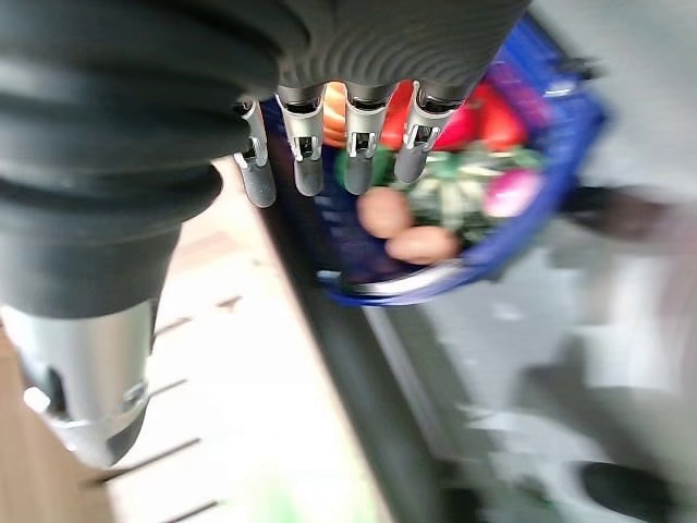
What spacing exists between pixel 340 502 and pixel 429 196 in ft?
1.29

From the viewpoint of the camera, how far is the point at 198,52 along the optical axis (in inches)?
1.96

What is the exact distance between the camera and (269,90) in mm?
70

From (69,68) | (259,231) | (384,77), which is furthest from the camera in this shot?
(259,231)

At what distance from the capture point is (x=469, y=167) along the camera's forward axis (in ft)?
1.48

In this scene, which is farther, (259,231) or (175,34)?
(259,231)

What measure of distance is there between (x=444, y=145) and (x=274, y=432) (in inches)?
16.66

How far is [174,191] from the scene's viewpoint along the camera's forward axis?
0.06 meters

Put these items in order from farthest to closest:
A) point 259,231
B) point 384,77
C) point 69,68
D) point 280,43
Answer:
1. point 259,231
2. point 384,77
3. point 280,43
4. point 69,68

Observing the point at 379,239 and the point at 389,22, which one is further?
the point at 379,239

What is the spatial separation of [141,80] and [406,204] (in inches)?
18.48

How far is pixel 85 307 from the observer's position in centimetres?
6.8

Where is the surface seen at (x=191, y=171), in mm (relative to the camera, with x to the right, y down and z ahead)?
(-25, -19, 62)

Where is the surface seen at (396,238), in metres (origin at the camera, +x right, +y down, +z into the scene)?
(0.093, -0.057, 0.491)

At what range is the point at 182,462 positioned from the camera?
47.8cm

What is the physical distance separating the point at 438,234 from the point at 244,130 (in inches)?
16.83

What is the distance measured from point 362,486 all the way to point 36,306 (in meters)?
0.39

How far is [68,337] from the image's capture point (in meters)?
0.07

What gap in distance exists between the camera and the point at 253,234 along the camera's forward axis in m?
0.42

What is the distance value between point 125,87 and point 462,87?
8.8cm

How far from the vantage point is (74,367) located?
7.9 centimetres

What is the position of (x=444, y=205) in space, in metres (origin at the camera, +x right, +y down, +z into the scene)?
(0.154, -0.099, 0.471)

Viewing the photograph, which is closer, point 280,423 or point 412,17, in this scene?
point 412,17
